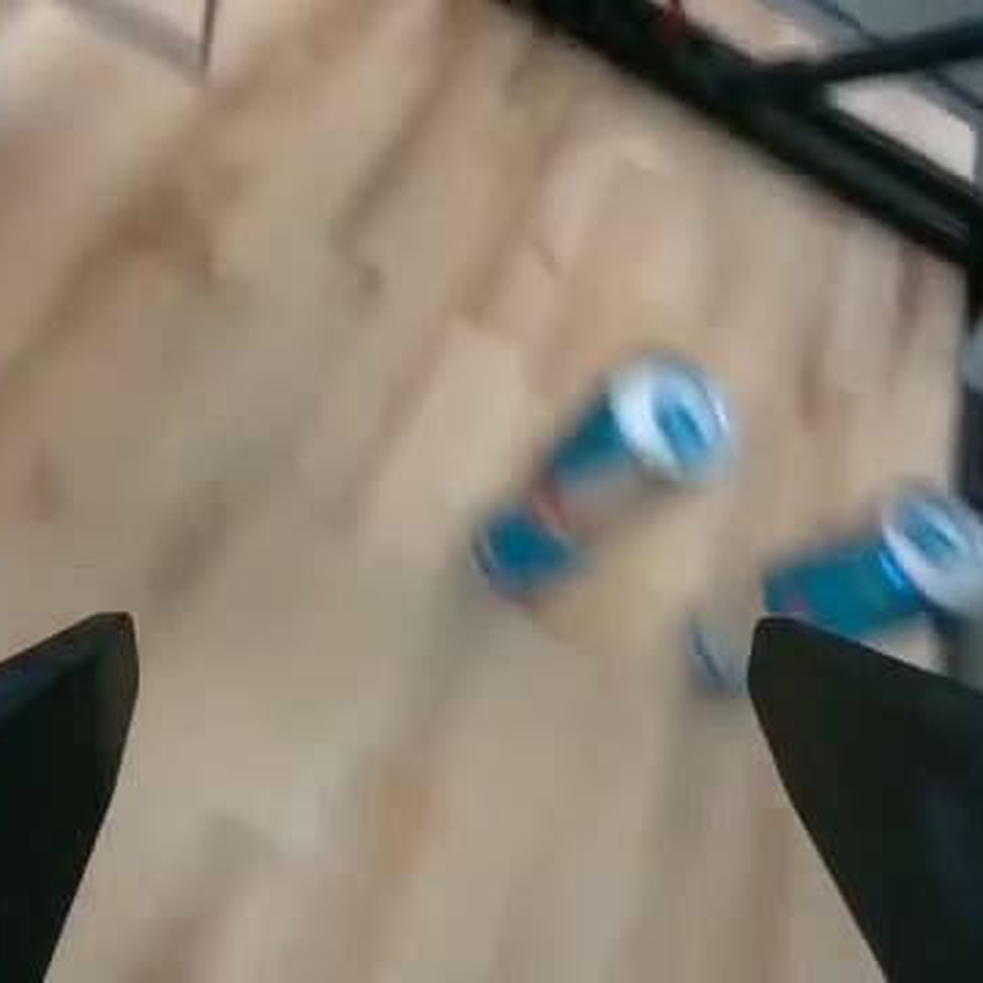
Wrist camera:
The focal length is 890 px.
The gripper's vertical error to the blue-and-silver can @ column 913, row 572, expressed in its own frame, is 7.9 centimetres down.
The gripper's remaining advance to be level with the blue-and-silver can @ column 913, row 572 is 19.8 centimetres.
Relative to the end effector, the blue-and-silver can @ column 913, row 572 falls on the right.
